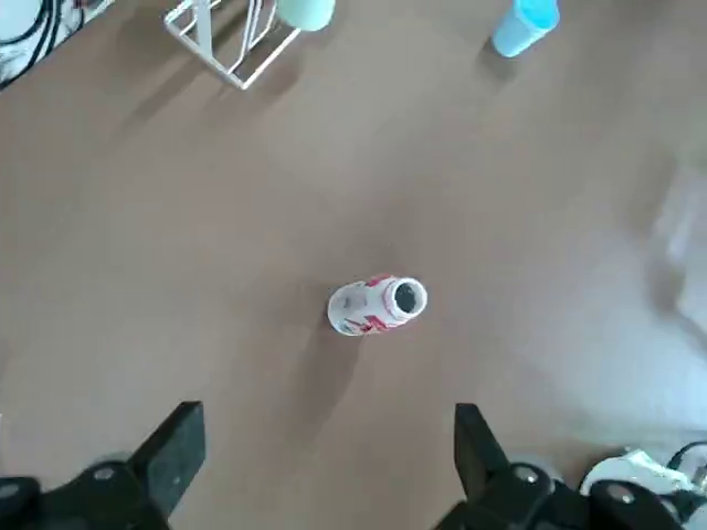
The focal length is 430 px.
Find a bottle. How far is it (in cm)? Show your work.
Position in the image: (376, 305)
Edges: (371, 279), (383, 332)
Size in pixels = sqrt((383 - 371)^2 + (332 - 279)^2) = 54 px
Physical size: about 5.7 cm
Depth = focal length * physical size / size in pixels = 430 * 5.7 / 54 = 45.4 cm
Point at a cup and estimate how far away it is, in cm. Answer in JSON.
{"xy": [524, 23], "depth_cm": 64.5}
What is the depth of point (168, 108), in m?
0.553
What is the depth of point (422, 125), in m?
0.661
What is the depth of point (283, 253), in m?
0.568
